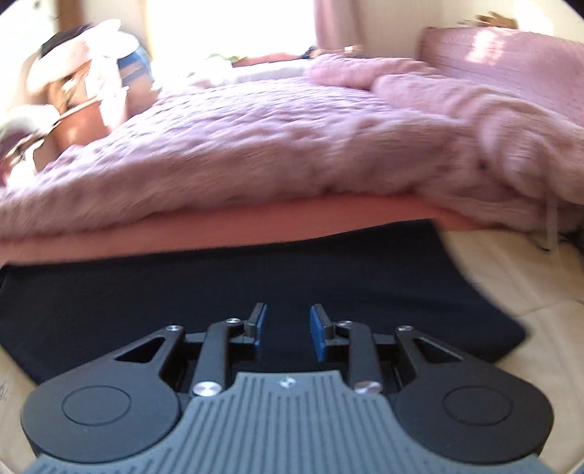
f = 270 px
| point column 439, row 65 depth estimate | 1.359 metres |
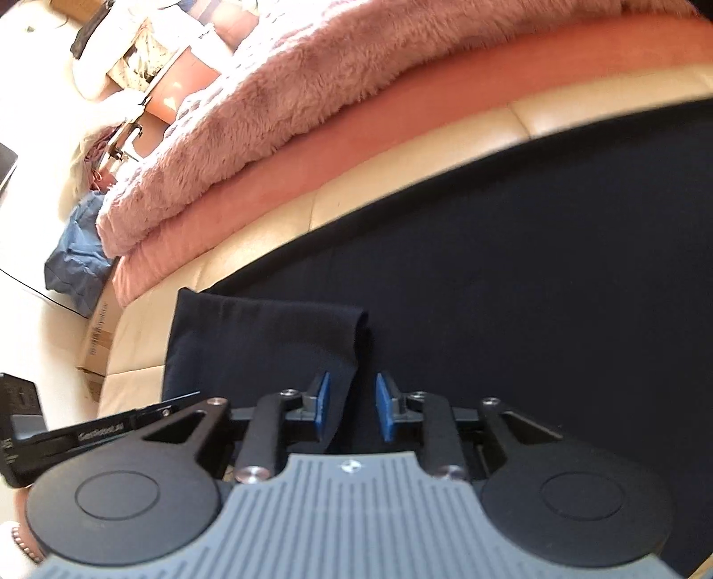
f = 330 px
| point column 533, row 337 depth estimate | 0.133 metres |
